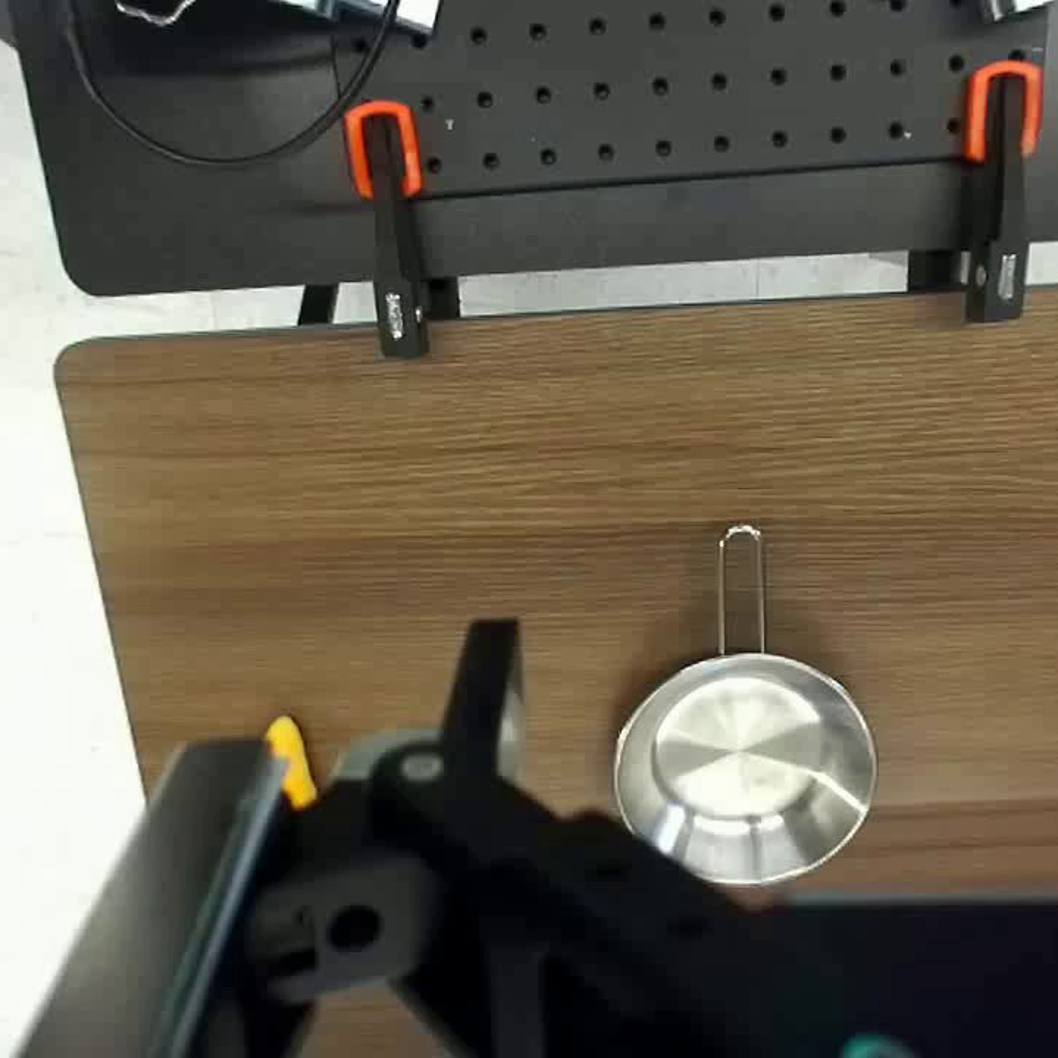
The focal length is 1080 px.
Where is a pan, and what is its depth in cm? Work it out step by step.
Position in the image: (745, 757)
Opposite edges: (674, 673), (876, 779)
Size in the image = sqrt((876 - 674)^2 + (779 - 673)^2) = 228 px
True size ≈ 12.2 cm
Distance = focal length * true size / size in the image = 1080 * 12.2 / 228 = 57.8 cm
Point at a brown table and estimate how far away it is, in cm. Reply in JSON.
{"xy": [985, 441], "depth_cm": 52.9}
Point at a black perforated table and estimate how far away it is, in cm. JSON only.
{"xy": [663, 131], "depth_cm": 46.4}
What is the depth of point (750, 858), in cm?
59.2
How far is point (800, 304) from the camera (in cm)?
50.6
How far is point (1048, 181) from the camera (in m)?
0.48
